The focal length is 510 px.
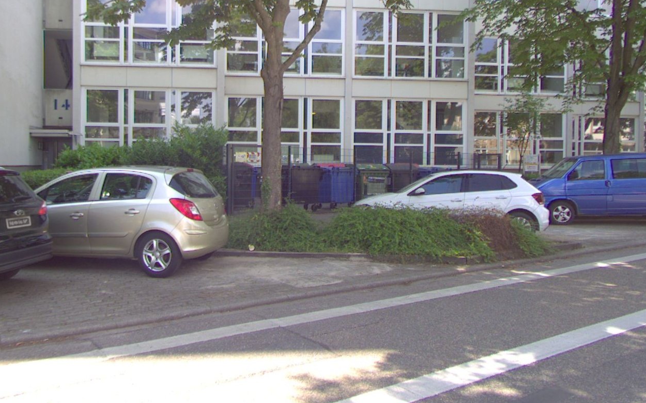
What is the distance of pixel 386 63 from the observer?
22.3 metres

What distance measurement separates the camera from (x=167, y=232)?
6634 mm

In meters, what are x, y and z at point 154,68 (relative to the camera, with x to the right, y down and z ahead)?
(-6.39, -4.88, 18.58)

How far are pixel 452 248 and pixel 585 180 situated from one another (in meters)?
8.10

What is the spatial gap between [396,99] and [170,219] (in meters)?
22.0

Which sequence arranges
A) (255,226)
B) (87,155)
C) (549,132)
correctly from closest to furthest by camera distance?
(255,226) → (87,155) → (549,132)

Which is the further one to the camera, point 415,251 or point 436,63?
point 436,63

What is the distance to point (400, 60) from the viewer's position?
27.0 meters

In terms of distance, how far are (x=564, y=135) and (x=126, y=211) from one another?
88.3 feet

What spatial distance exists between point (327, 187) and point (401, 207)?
6.95 m

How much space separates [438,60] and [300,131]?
25.5 feet

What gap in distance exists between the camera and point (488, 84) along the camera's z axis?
3008cm

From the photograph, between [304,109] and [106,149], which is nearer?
[106,149]

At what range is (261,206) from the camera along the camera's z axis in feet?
32.4

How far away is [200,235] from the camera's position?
677 centimetres

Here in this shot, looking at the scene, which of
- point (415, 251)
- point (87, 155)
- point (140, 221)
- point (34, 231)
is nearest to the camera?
point (34, 231)

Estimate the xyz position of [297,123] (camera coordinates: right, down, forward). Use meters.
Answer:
(-1.08, -3.18, 21.68)

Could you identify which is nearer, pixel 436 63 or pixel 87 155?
pixel 87 155

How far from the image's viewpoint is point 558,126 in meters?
29.4

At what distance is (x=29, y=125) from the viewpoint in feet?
57.2

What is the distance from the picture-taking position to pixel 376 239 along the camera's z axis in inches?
340

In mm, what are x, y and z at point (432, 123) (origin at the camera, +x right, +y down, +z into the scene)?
(4651, -3262, 22915)

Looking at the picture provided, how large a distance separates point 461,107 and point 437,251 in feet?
59.2
